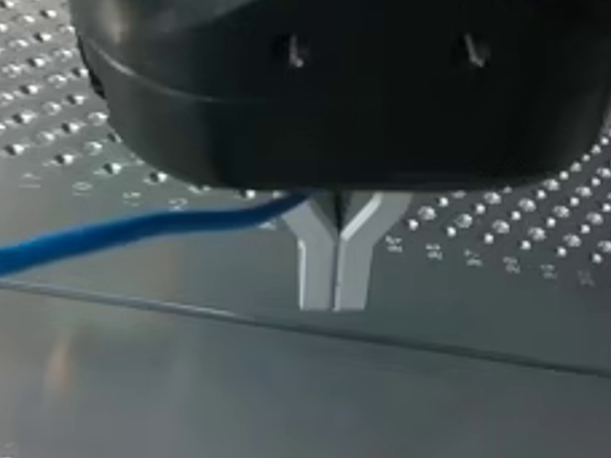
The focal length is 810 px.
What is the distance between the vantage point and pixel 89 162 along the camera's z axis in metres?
0.342

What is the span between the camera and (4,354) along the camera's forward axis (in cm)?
26.8

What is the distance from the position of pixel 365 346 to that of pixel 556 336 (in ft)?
0.314

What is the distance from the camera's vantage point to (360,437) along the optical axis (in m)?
0.292

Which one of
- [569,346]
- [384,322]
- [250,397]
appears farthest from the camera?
[569,346]

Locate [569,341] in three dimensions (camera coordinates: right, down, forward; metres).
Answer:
(0.116, 0.050, 0.364)

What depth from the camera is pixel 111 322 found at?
0.290 metres

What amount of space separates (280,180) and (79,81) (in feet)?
1.014

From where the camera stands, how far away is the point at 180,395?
28.0cm

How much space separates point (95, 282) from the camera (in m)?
0.300

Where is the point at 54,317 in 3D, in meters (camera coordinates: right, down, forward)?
(-0.089, 0.031, 0.284)

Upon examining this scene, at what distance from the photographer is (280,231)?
0.351 m

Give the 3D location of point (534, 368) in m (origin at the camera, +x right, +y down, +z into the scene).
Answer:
(0.096, 0.059, 0.345)

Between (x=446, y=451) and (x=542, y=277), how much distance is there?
0.395 feet

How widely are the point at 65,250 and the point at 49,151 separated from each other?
0.201 feet

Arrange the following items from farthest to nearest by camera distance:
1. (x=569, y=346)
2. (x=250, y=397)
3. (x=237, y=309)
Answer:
(x=569, y=346)
(x=237, y=309)
(x=250, y=397)

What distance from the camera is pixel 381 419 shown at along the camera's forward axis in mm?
301

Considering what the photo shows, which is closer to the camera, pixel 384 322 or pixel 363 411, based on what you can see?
pixel 363 411

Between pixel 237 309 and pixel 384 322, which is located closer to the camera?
pixel 237 309

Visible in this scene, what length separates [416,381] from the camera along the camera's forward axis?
0.319 meters

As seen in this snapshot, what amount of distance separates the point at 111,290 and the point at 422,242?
0.485ft

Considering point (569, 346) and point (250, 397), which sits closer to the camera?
point (250, 397)

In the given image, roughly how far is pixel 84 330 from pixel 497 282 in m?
0.189
